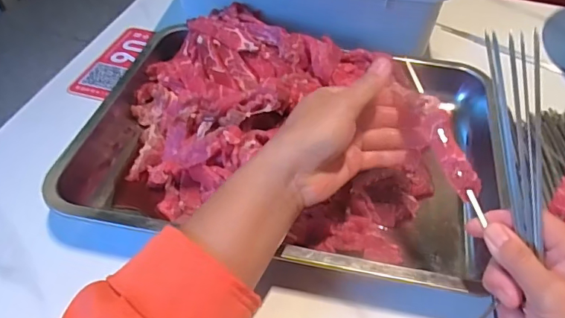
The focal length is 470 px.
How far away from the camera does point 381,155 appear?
38.7cm

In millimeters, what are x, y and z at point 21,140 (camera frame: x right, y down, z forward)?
(-270, -19, 506)

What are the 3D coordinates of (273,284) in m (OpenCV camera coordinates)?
(-0.007, 0.102, 0.389)

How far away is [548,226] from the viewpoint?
300mm

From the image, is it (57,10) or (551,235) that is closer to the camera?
(551,235)

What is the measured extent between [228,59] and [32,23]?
5.837 feet

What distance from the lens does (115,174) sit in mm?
466

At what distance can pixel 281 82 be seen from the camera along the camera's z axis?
46.8 cm

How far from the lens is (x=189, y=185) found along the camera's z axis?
0.450 meters

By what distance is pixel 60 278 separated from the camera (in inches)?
15.57

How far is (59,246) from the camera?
420 mm

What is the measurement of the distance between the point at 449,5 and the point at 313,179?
52.1 cm

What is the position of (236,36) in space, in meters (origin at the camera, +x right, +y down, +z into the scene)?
(-0.051, -0.135, 0.524)

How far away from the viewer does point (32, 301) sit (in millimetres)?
371

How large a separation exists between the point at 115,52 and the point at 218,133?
0.277 meters

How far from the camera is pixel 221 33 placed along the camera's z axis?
0.528 metres

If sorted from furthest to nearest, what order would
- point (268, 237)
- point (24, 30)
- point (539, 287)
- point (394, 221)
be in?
point (24, 30) > point (394, 221) > point (268, 237) > point (539, 287)

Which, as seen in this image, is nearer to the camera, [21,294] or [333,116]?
[333,116]

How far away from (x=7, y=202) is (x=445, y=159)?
39.2cm

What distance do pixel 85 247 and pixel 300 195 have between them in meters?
0.210

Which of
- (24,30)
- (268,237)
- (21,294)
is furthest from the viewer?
(24,30)

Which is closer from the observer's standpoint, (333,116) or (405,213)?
(333,116)

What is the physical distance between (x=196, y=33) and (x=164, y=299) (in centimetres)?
34.0
